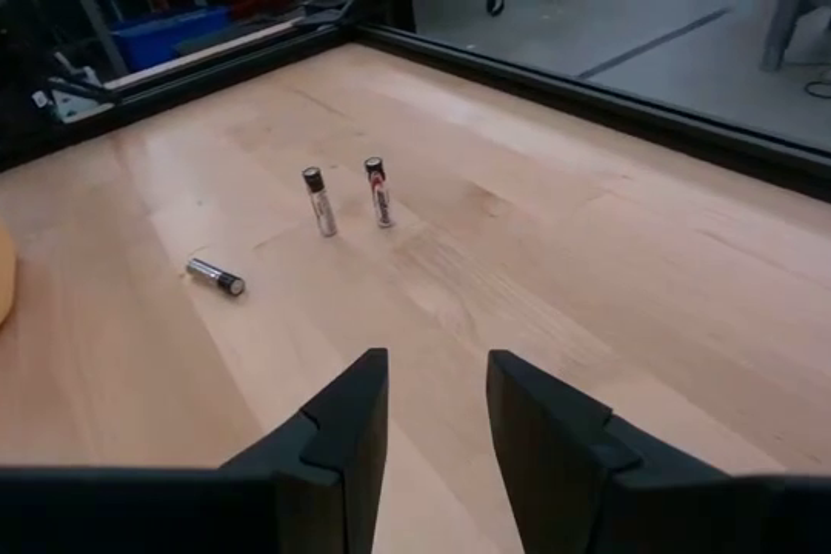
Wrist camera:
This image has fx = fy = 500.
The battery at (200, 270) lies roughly 9 inches from the fingertips.
